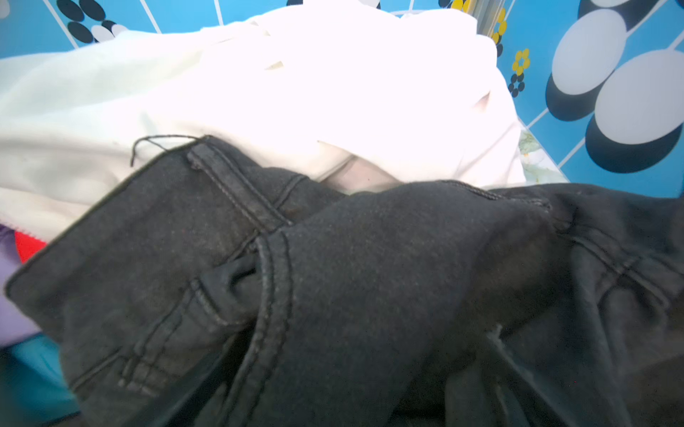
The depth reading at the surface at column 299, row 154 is 0.13 m.
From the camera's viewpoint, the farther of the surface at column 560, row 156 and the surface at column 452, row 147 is the surface at column 560, row 156.
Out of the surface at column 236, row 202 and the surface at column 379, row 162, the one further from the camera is the surface at column 379, row 162.
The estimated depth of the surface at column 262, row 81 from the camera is 0.14 m.
